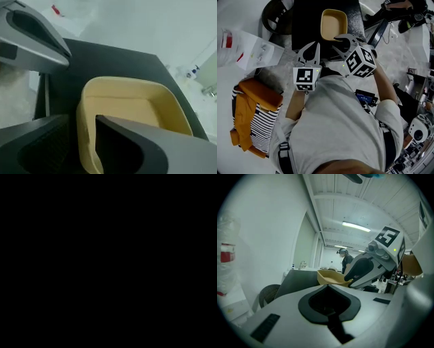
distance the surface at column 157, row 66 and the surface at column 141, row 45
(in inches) The direct distance between the surface at column 157, row 66 and the surface at column 141, row 45 works out to 24.8 in.
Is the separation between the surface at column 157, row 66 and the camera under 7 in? No
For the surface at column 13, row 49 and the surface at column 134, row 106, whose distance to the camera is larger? When the surface at column 13, row 49 and the surface at column 134, row 106 are compared by camera distance, the farther is the surface at column 134, row 106.
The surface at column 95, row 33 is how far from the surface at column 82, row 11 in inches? As the crow flies, the surface at column 82, row 11 to the surface at column 95, row 33 is 12.2 in.
